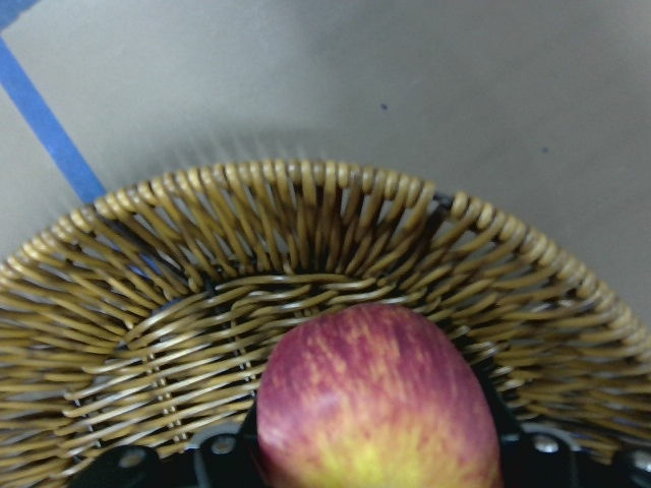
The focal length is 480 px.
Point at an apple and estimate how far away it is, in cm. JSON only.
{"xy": [371, 402], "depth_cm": 10.2}
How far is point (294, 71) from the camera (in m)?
0.16
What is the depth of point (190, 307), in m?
0.17
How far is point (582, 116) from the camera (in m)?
0.16
